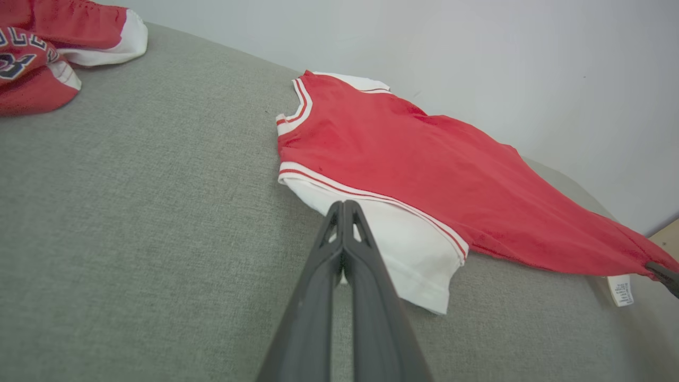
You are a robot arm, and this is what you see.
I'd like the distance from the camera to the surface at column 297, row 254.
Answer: 0.169 m
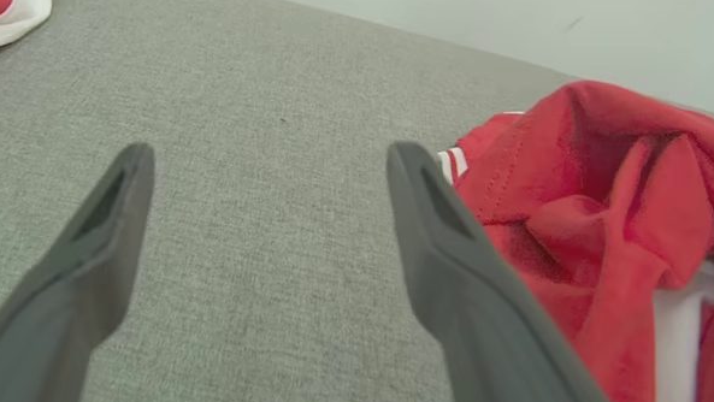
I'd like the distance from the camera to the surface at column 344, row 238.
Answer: 0.239 m
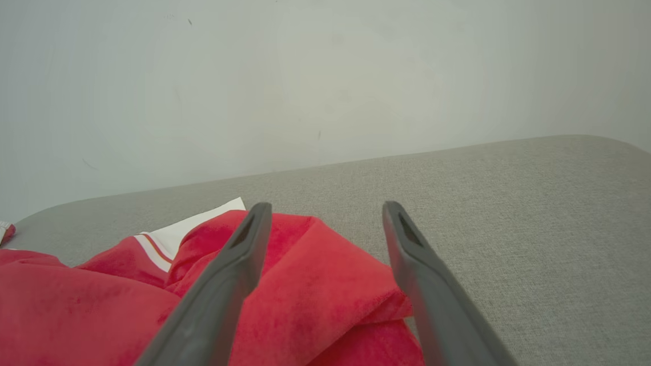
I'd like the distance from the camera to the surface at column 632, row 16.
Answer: 0.388 m
